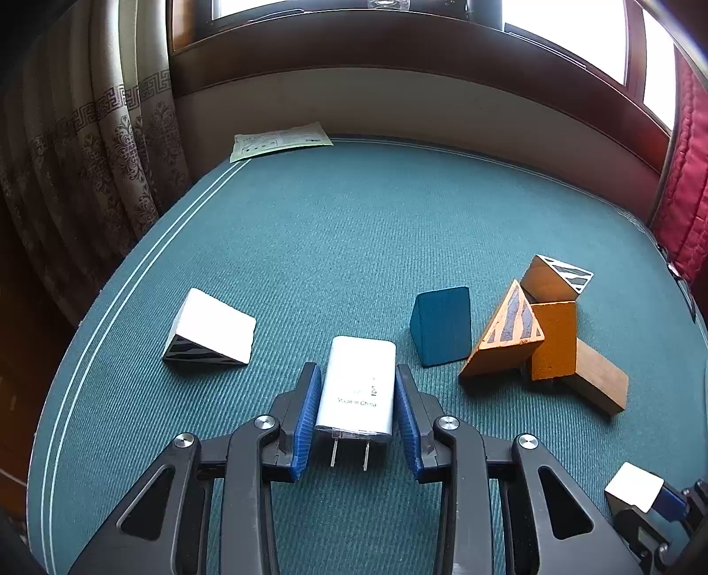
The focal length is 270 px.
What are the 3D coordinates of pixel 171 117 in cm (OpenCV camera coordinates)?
(-36.3, -36.2, 35.9)

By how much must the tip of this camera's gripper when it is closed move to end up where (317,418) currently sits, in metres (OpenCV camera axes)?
(-0.014, 0.011, -0.033)

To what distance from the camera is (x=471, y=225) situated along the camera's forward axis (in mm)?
219

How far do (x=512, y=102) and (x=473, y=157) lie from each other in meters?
0.145

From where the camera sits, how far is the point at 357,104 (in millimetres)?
364

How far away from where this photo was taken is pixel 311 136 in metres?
0.355

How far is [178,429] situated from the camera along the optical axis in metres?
0.106

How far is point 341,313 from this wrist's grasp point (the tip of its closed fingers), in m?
0.038

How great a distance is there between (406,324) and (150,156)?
1.941ft

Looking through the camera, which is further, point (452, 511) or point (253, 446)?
point (253, 446)

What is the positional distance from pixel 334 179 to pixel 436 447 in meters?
0.265

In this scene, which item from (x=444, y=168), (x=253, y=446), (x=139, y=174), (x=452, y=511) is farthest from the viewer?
(x=139, y=174)

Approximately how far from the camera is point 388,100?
1.155 feet

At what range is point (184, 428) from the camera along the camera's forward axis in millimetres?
107

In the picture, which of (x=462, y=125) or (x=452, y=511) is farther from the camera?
(x=462, y=125)

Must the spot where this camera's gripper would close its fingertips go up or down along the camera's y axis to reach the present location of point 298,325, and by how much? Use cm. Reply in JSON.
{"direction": "up", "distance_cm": 2.0}

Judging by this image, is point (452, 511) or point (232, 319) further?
point (232, 319)

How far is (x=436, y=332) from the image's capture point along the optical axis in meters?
0.133

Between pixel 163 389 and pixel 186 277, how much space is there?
87 mm

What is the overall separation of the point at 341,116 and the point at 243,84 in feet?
0.653

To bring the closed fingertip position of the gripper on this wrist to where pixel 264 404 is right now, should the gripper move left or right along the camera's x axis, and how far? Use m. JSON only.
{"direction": "left", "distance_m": 0.043}

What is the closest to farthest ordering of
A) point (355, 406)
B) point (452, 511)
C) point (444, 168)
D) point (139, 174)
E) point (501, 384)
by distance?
point (452, 511), point (355, 406), point (501, 384), point (444, 168), point (139, 174)

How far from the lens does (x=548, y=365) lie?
0.117 m

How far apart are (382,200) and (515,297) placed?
0.156 metres

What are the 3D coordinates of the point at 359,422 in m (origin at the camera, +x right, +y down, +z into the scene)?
(0.002, 0.046, 0.095)

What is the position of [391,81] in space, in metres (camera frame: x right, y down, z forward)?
(0.059, -0.346, 0.329)

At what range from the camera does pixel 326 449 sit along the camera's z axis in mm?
108
